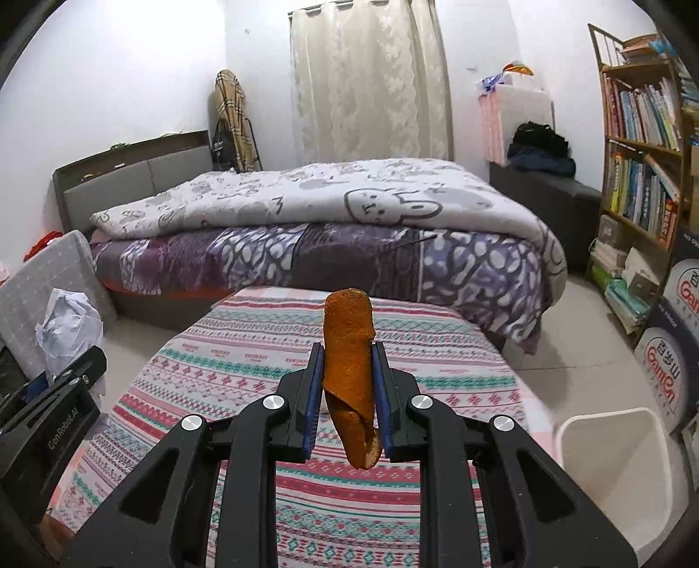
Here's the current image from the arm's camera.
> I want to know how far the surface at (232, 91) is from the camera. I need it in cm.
198 cm.
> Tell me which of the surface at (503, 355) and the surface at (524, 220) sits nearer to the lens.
The surface at (524, 220).
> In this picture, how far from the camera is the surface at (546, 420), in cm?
24 cm.
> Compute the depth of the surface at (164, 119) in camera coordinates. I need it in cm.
148 cm.
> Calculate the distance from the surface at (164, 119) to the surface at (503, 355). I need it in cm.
263 cm.
